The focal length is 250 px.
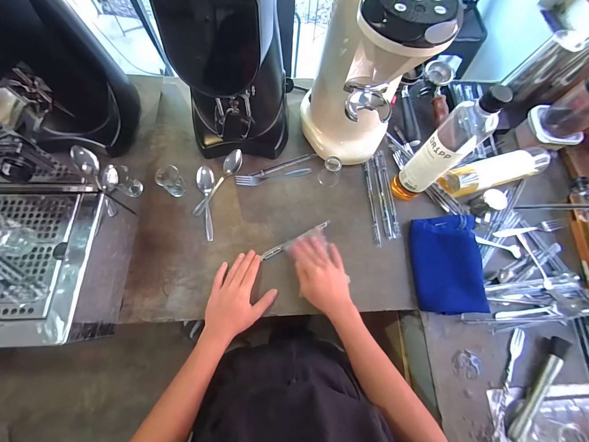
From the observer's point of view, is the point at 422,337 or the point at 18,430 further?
the point at 18,430

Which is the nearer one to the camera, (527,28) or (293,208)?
(293,208)

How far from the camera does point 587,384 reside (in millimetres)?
480

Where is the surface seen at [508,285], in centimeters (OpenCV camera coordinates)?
(42.8, 12.8, 50.8)

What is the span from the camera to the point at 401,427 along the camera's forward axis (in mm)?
346

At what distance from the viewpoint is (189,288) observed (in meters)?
0.50

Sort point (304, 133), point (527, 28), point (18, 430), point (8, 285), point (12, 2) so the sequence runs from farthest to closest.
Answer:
point (18, 430) → point (527, 28) → point (304, 133) → point (12, 2) → point (8, 285)

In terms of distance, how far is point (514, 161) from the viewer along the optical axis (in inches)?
22.45

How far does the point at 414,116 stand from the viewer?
0.62m

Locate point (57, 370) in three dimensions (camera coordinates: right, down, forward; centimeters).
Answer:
(-109.8, 69.2, 117.8)

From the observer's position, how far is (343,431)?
253 millimetres

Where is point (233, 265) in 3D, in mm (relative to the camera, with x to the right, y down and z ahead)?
(-119, 87, 501)

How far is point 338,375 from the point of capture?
37.6cm

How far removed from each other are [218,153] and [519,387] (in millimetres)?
748

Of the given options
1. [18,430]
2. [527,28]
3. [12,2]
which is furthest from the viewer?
[18,430]

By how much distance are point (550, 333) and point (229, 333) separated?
61.2 centimetres

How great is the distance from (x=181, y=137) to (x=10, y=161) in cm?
35.1

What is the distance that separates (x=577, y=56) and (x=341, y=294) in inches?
31.06

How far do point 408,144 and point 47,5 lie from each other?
71.2 centimetres

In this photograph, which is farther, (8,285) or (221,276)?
(221,276)

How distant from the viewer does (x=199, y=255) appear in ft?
1.70

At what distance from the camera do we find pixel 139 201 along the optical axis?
546 mm

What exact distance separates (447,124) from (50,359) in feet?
5.82
